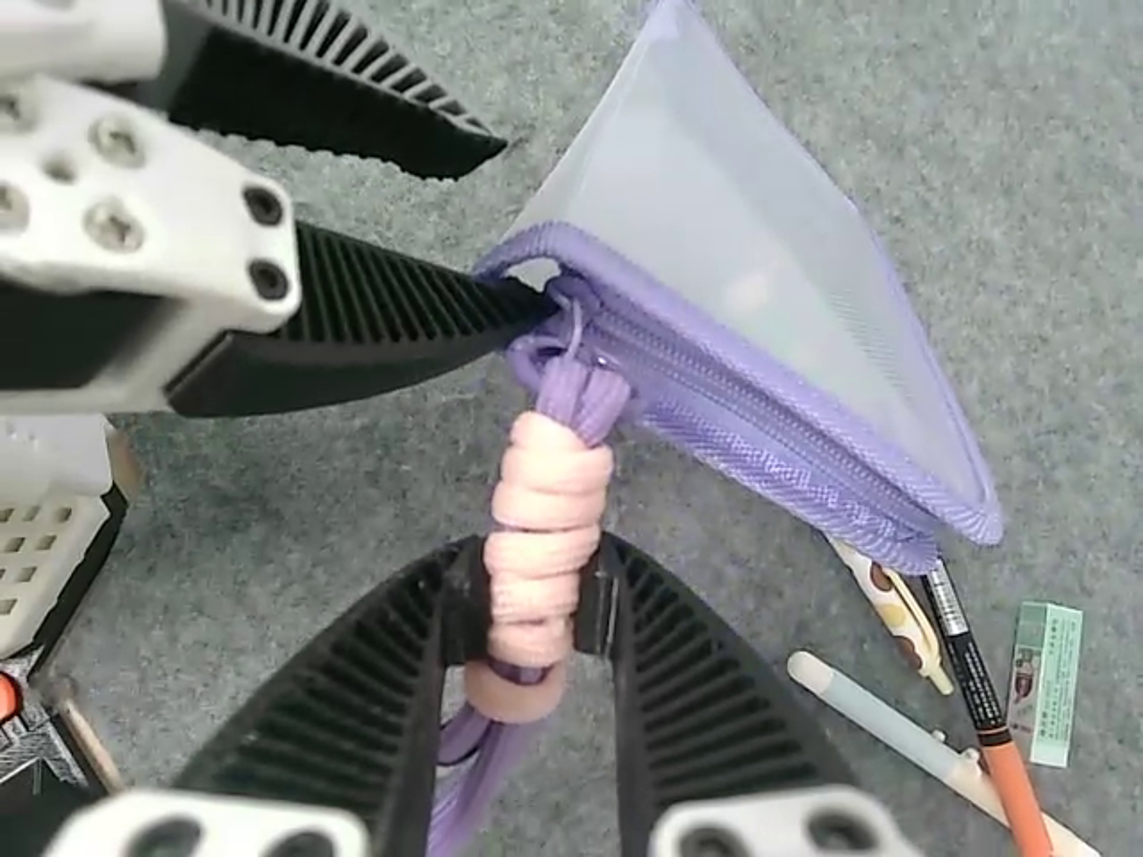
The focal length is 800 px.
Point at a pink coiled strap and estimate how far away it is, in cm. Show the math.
Position in the image: (545, 491)
Edges: (507, 724), (563, 427)
Size in the image = sqrt((563 - 507)^2 + (724 - 427)^2) = 302 px
Real size: about 4.7 cm
Depth = focal length * real size / size in the image = 800 * 4.7 / 302 = 12.5 cm
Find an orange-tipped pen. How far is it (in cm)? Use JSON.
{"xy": [974, 688], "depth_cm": 29.6}
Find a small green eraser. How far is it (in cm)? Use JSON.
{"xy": [1045, 684], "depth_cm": 30.3}
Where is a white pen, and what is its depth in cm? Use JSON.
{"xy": [876, 706], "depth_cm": 29.6}
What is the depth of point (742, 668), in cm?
9.8
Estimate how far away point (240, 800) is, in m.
0.076
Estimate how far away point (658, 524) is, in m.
0.302
